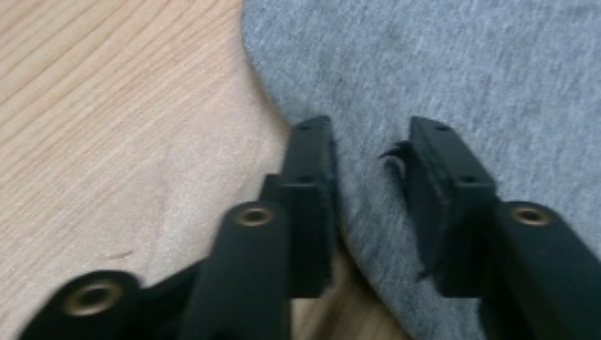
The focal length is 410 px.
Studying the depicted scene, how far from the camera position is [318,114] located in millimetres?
101

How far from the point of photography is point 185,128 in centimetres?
12.0

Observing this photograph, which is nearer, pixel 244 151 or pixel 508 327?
pixel 508 327

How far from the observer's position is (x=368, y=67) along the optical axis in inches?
4.33

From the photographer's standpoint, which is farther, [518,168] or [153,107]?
[153,107]

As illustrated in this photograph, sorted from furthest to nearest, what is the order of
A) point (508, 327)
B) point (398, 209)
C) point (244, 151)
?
point (244, 151) > point (398, 209) > point (508, 327)

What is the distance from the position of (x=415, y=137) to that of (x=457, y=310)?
1.49 inches

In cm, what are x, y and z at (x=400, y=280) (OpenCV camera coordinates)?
(2.1, 2.3, 8.6)

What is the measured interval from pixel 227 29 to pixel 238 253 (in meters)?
0.09

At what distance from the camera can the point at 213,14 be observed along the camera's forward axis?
0.14 metres

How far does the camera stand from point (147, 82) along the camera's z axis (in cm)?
12.5

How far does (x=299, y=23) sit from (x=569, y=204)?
84mm

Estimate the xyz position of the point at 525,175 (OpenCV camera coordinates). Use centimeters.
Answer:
(5.5, 0.1, 9.5)

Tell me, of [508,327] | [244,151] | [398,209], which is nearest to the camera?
[508,327]

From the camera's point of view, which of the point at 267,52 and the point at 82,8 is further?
the point at 82,8

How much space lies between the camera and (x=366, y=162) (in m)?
0.10

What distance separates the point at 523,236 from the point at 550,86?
2.66 inches

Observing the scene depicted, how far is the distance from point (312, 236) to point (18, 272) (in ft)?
0.25

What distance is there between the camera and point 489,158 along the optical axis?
97 millimetres

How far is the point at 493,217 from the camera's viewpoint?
2.61 inches

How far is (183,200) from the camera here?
112mm

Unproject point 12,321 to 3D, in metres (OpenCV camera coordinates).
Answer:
(-0.066, 0.035, 0.102)
